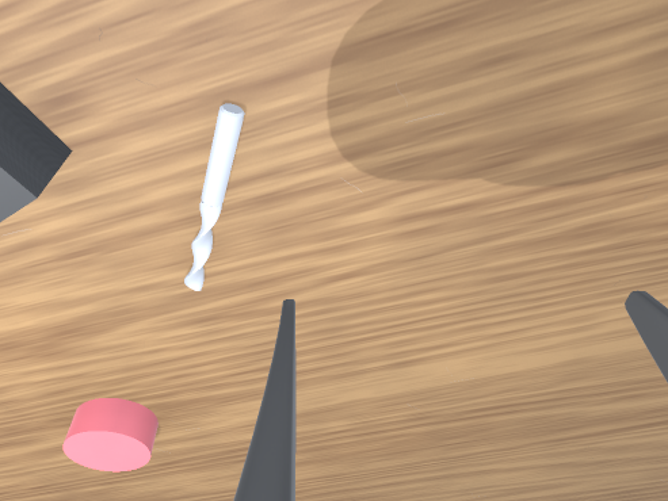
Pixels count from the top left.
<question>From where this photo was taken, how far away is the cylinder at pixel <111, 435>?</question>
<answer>30.9 cm</answer>
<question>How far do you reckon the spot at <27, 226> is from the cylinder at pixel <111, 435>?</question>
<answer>16.4 cm</answer>
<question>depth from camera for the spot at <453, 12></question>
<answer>17.3 cm</answer>
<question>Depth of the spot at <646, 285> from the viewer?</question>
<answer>28.3 cm</answer>
